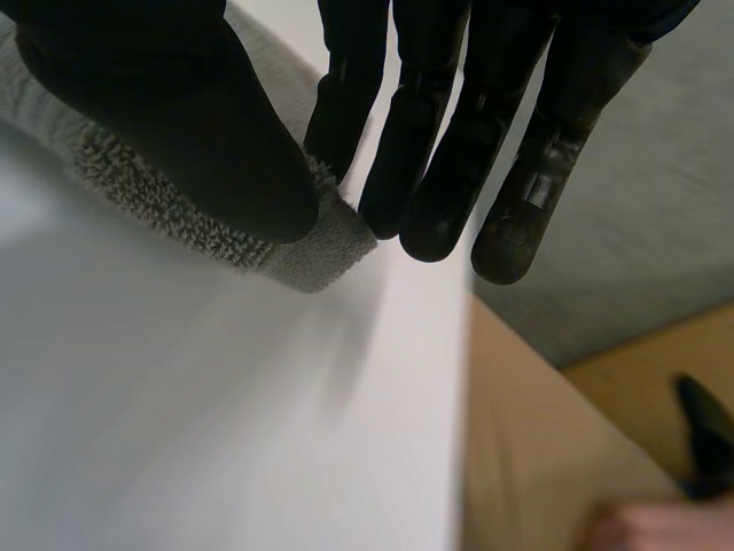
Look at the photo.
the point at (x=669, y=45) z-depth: 556 mm.
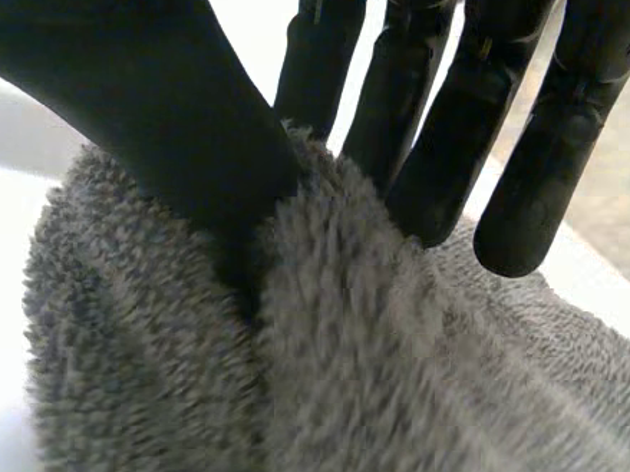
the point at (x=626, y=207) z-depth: 668 mm.
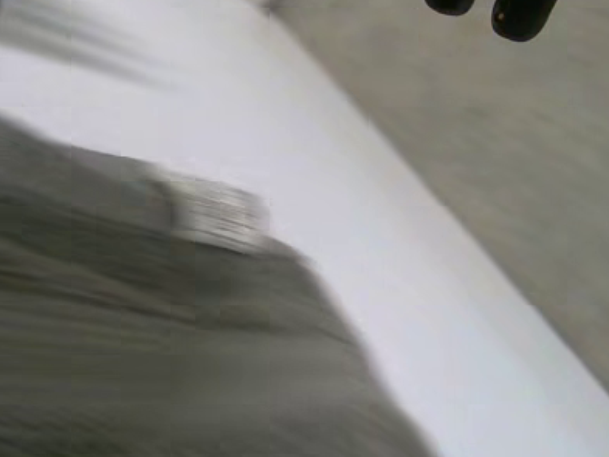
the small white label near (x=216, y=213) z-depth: 341 mm.
